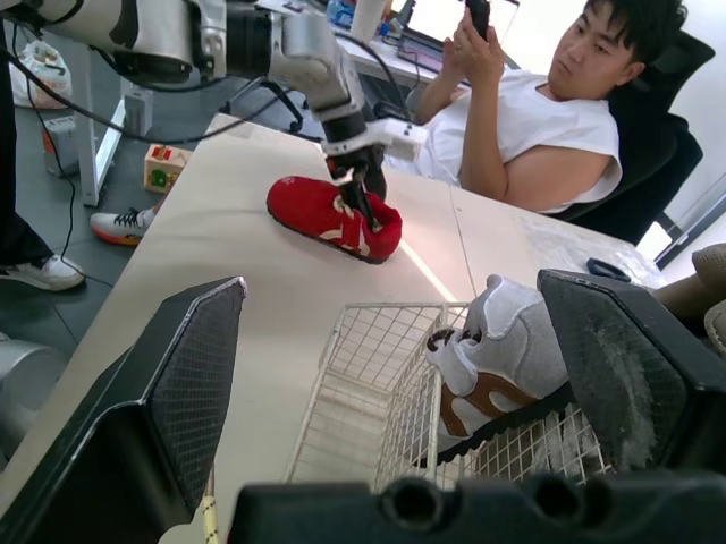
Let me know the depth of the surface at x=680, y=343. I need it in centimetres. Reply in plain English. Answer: Maybe 6.4 centimetres.
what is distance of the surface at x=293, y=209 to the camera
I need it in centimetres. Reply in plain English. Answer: Somewhere near 50.3 centimetres.
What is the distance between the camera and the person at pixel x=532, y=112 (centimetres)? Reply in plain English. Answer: I'd estimate 86.2 centimetres.
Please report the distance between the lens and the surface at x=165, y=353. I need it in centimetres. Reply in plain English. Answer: Close to 6.6 centimetres.
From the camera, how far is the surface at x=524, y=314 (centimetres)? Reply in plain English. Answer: Depth: 21.1 centimetres.
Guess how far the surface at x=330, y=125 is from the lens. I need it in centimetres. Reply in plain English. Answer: I'd estimate 44.2 centimetres.
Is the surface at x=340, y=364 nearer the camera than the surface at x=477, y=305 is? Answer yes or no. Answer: No.
